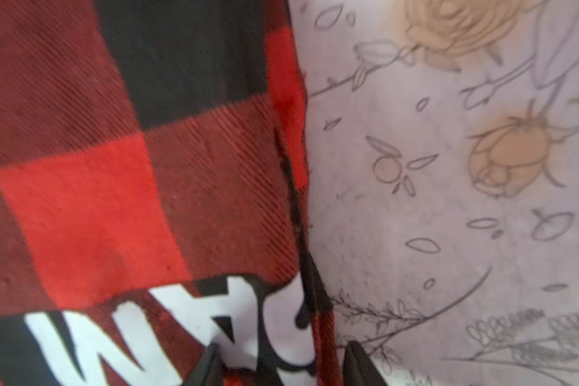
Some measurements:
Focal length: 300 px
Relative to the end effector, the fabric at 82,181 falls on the left.
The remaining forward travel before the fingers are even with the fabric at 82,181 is 0.4 in.
